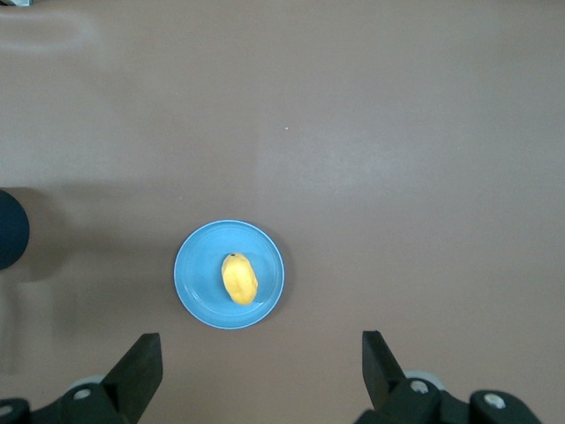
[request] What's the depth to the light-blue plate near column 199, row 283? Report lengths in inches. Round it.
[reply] 25
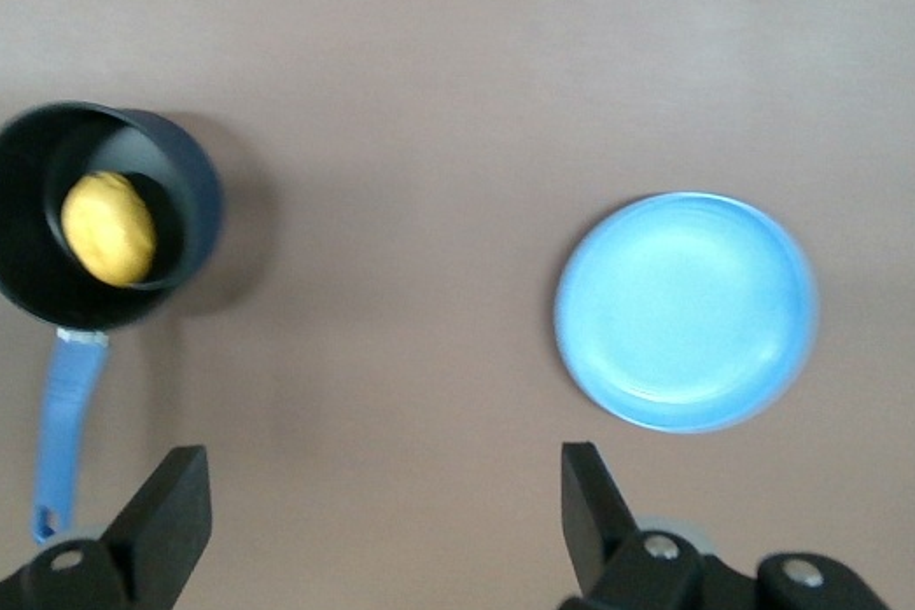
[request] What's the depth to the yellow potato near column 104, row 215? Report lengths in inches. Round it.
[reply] 21
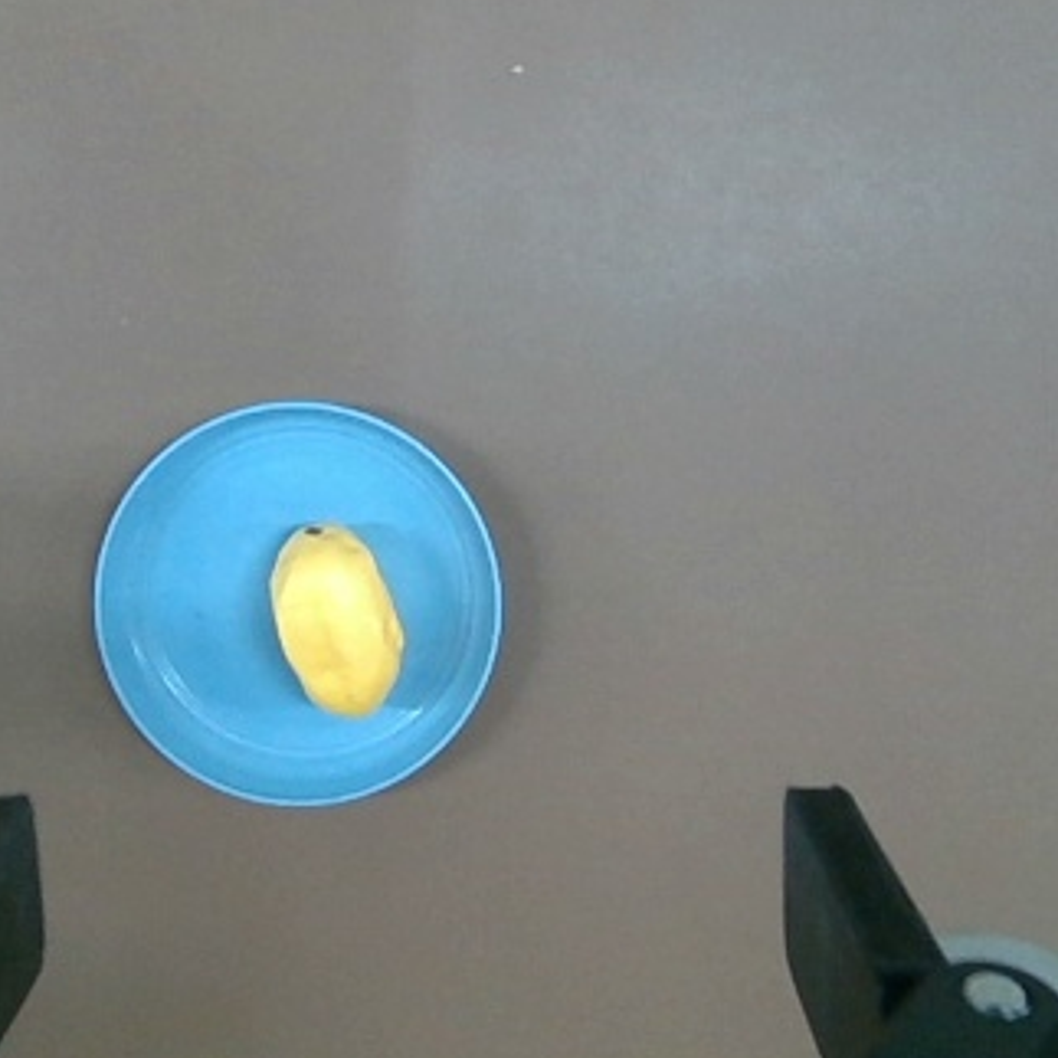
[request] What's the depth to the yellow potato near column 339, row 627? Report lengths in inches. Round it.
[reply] 22
